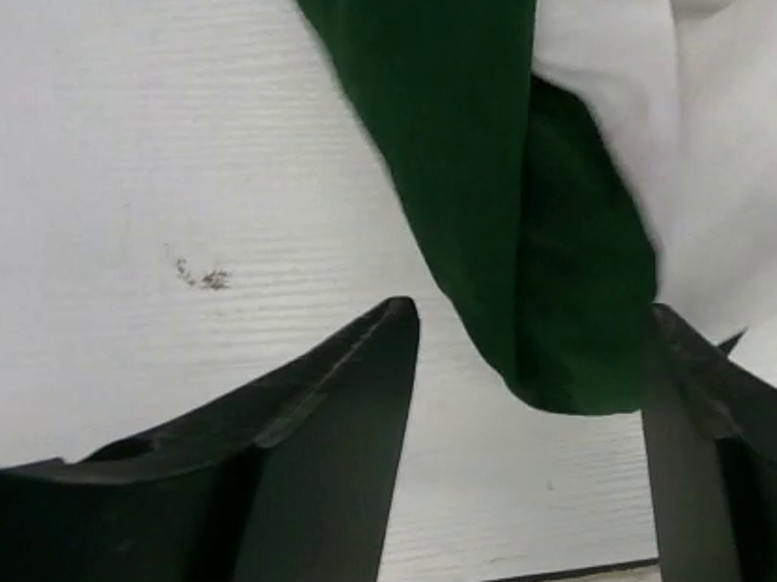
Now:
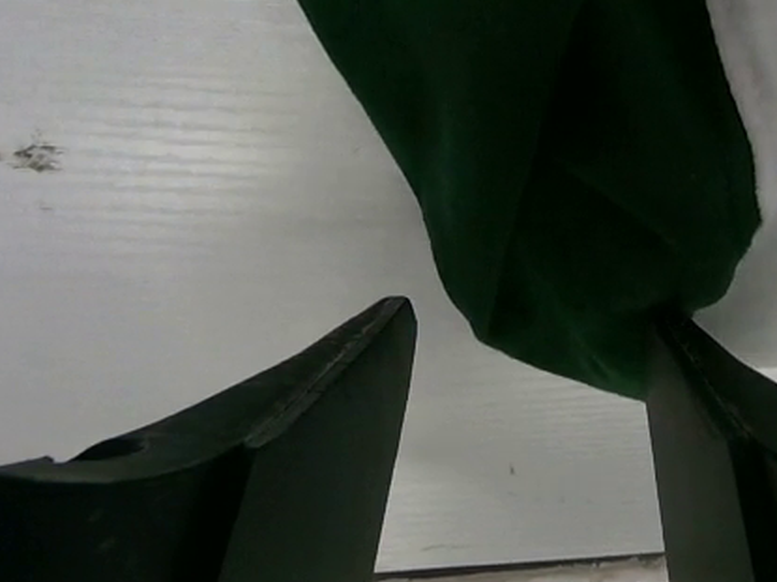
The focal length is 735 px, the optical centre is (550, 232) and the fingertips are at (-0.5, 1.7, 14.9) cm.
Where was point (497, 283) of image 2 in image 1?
[514, 344]
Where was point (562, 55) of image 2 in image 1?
[526, 176]
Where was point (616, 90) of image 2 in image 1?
[561, 192]
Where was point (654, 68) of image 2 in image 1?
[581, 176]
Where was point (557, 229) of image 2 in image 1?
[542, 287]
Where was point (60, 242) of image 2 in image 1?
[228, 336]
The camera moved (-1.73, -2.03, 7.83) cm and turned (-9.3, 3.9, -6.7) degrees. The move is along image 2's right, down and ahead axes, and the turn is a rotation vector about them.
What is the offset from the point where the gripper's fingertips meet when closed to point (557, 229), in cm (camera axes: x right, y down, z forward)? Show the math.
Match in image 1: (542, 287)
Lens distortion: small
Corrected for the turn = (542, 287) rotated by (9.3, -3.9, 6.7) degrees = (492, 163)
Disparity in y = 163 - 229 = -66 px
Pixels from centre = 163 - 232 = -69 px
Depth = (focal length · move down - pixels from centre · move ahead) / disparity = (735 · (-2.03) - (-69) · 7.83) / (-66) = (-1492.05 - (-540.27)) / (-66) = -951.78 / (-66) = 14.4 cm
Right of the camera = (x - centre x) · depth / focal length = (557 - 550) · 14.4 / 735 = 0.1 cm
Down from the camera = (y - centre y) · depth / focal length = (229 - 232) · 14.4 / 735 = -0.1 cm
Offset = (right, down, depth) - fingertips = (0.1, -0.1, 14.4) - (-0.5, 1.7, 14.9) = (0.6, -1.8, -0.5) cm
Would the fingertips close on that exact spot? maybe
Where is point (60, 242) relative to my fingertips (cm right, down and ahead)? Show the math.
Match in image 1: (228, 336)
Lens distortion: small
Corrected for the turn = (228, 336) rotated by (9.3, -3.9, 6.7) degrees = (165, 175)
Disparity in x = 165 - 60 = 105 px
Pixels from centre = 165 - 550 = -385 px
Depth = (focal length · move right - pixels from centre · move ahead) / disparity = (735 · (-1.73) - (-385) · 7.83) / 105 = (-1271.55 - (-3014.55)) / 105 = 1743 / 105 = 16.6 cm
Right of the camera = (x - centre x) · depth / focal length = (60 - 550) · 16.6 / 735 = -11.1 cm
Down from the camera = (y - centre y) · depth / focal length = (242 - 232) · 16.6 / 735 = 0.2 cm
Offset = (right, down, depth) - fingertips = (-11.1, 0.2, 16.6) - (-0.5, 1.7, 14.9) = (-10.6, -1.5, 1.7) cm
Would the fingertips close on that exact spot? no
